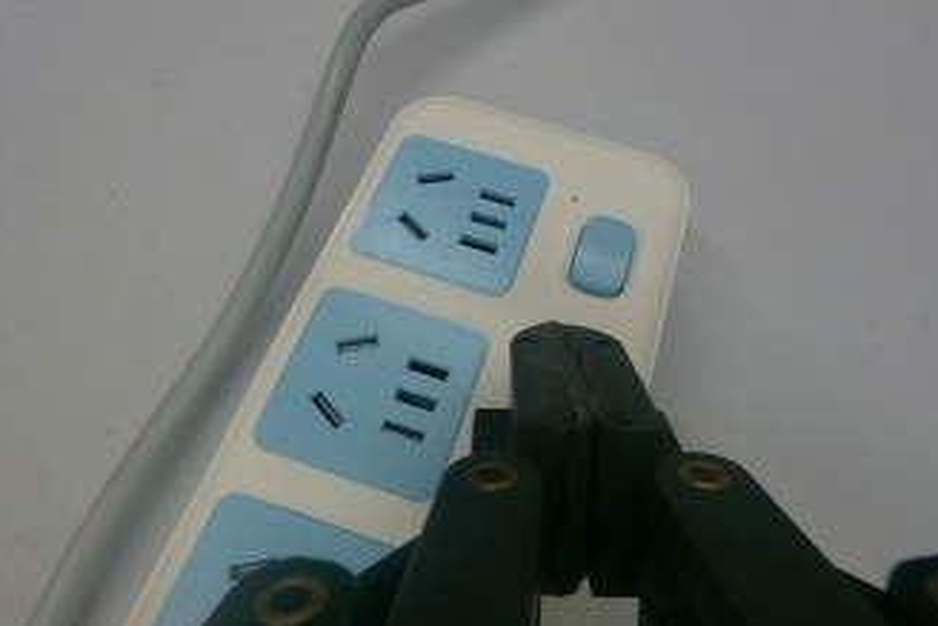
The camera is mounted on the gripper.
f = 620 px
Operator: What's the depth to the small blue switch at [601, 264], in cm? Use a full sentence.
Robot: The small blue switch at [601, 264] appears at a camera distance of 12.6 cm.
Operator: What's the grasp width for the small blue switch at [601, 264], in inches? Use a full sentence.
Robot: The small blue switch at [601, 264] measures 0.4 in across.
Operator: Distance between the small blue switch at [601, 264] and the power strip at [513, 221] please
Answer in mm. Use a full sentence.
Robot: The straight-line distance between the small blue switch at [601, 264] and the power strip at [513, 221] is 21 mm.
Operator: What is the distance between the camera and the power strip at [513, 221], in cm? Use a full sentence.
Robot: Seen from the camera, the power strip at [513, 221] lies at a depth of 13.1 cm.
